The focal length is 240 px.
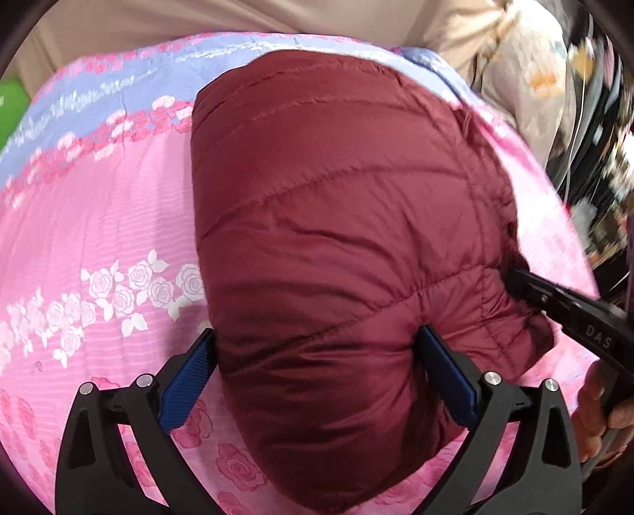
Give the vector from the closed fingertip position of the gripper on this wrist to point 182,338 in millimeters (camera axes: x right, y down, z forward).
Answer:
(-84, 15, 1)

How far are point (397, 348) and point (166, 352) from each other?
134 millimetres

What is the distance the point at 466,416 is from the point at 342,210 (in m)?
0.090

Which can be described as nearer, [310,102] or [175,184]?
[310,102]

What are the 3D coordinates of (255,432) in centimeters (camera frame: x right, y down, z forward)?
(-2.7, 7.6, 8.5)

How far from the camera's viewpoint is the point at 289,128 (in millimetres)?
107

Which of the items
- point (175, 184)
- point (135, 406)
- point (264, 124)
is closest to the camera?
point (135, 406)

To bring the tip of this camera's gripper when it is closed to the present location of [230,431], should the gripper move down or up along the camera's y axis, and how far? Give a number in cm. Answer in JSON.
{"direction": "down", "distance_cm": 6.5}

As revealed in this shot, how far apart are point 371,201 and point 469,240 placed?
0.211 feet

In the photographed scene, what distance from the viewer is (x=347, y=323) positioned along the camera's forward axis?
8.6 cm

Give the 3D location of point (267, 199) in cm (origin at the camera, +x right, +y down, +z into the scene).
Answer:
(-2.1, -2.5, 9.8)

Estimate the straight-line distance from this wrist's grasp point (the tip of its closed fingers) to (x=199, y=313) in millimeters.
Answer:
77

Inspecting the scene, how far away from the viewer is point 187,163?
8.01 inches

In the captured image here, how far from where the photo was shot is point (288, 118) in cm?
11.0

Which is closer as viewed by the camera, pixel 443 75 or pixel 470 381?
pixel 470 381

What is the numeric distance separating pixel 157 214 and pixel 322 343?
0.183 metres

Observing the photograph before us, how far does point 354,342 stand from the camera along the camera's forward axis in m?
0.085

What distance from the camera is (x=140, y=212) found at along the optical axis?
17.3 centimetres

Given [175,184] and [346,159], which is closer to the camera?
[346,159]

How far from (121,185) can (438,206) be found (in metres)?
0.276

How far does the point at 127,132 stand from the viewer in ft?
0.705

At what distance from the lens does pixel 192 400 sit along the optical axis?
0.074 meters

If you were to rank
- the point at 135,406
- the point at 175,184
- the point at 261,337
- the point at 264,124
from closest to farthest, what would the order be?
the point at 135,406, the point at 261,337, the point at 264,124, the point at 175,184

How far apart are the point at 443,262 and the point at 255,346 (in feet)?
0.308

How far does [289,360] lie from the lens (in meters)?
0.083

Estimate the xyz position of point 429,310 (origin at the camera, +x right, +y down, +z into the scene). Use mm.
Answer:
(53, 24, 103)

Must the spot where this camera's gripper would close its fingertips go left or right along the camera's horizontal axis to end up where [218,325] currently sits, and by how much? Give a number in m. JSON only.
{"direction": "left", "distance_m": 0.044}
